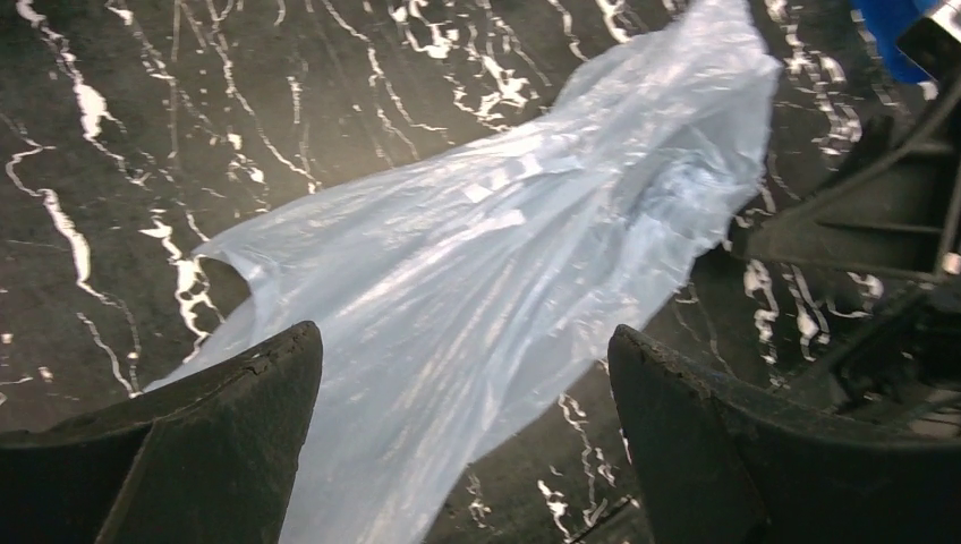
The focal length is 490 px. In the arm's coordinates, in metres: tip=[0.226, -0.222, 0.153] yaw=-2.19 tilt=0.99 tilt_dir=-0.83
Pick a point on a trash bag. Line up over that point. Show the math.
Trash bag: pixel (468, 263)
Spot straight below the gripper: (396, 325)
Gap right in the image ~ 0.040 m
Gap up in the image ~ 0.036 m
Image right, in the arm's axes = (cos(yaw), sin(yaw)) = (cos(-2.19), sin(-2.19)) = (-0.580, -0.814)
Image up, in the arm's axes = (-sin(yaw), cos(yaw)) = (0.814, -0.580)
Move = gap right * image right + gap up * image up = 0.040 * (-0.580, -0.814) + 0.036 * (0.814, -0.580) = (0.006, -0.053) m
Goal = tip + move = (0.226, -0.222) + (0.006, -0.053) = (0.232, -0.275) m
Distance to move = sqrt(0.006**2 + (-0.053)**2) = 0.053 m
Lined up before the move (within 0.02 m)? 0.053 >= 0.02, so no
